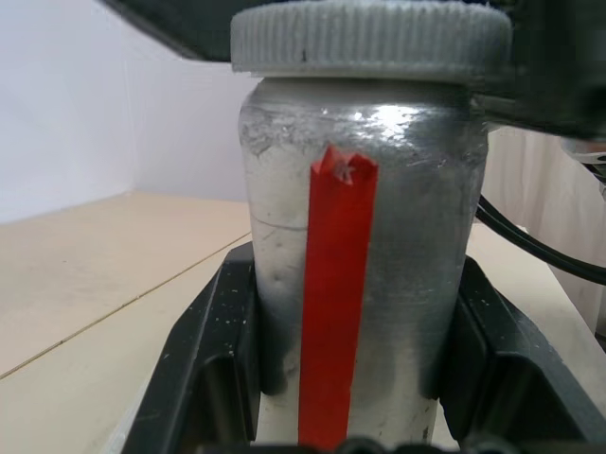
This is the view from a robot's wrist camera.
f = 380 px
Query: Let me know the depth of pixel (448, 260).
[A] 0.061m [B] 0.095m
Result: A
Query: depth from camera for pixel (312, 279)
[A] 0.128m [B] 0.088m [C] 0.060m [D] 0.188m
Result: C
Query: Please tell me the depth of pixel (282, 284) as seen from the camera.
[A] 0.064m [B] 0.290m [C] 0.175m [D] 0.106m
Result: A
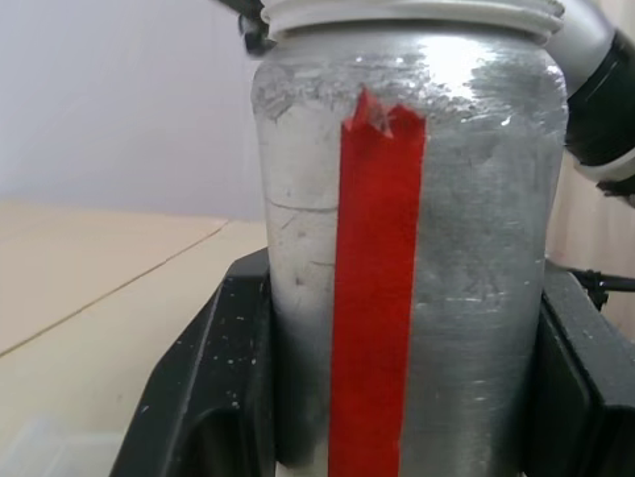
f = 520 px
Query: Let me know the depth of pixel (343, 90).
[A] 0.059m [B] 0.029m [C] 0.015m [D] 0.119m
Result: A
Query: depth from camera for pixel (186, 370)
[A] 0.019m [B] 0.064m [C] 0.035m [D] 0.010m
Result: B
Query: Please tell me the depth of pixel (510, 365) as seen from the camera.
[A] 0.124m [B] 0.066m
Result: B
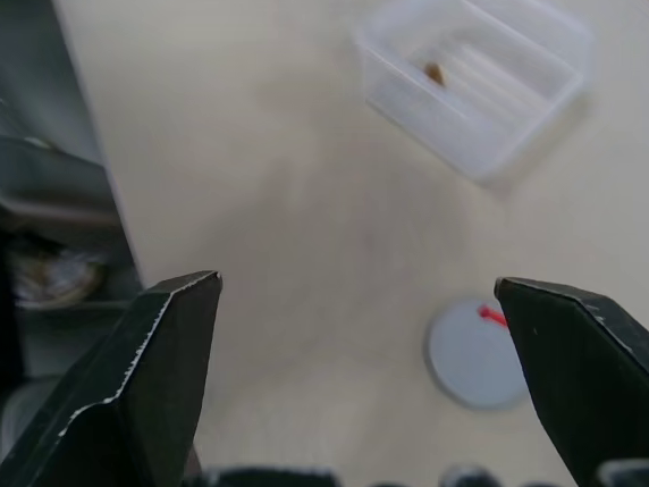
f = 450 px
Query: Let me know the depth of pixel (368, 301).
[A] 0.152m [B] 0.226m
Result: B
Query: depth from camera for pixel (427, 406)
[A] 0.052m [B] 0.408m [C] 0.205m [D] 0.103m
Result: C
Query: Please tell me the depth of pixel (545, 174) as seen from the camera.
[A] 0.561m [B] 0.382m [C] 0.822m [D] 0.261m
Result: D
